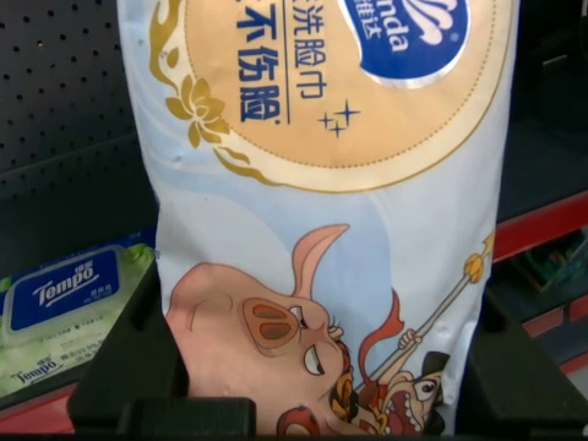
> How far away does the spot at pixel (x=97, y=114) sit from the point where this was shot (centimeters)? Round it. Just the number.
50
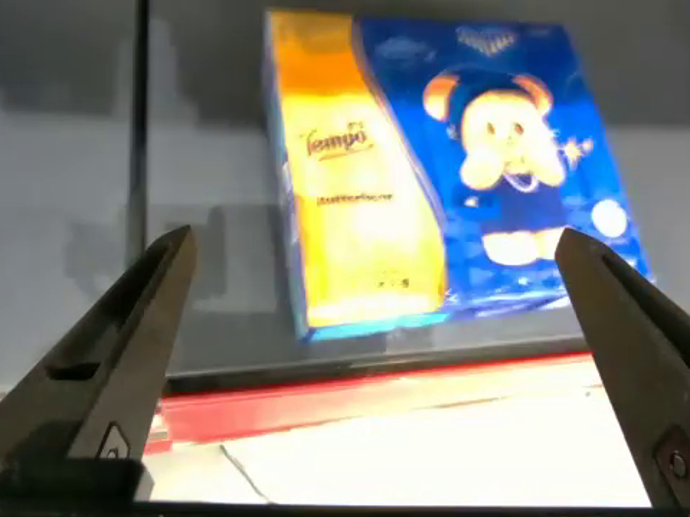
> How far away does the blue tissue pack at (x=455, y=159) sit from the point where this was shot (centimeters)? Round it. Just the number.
21
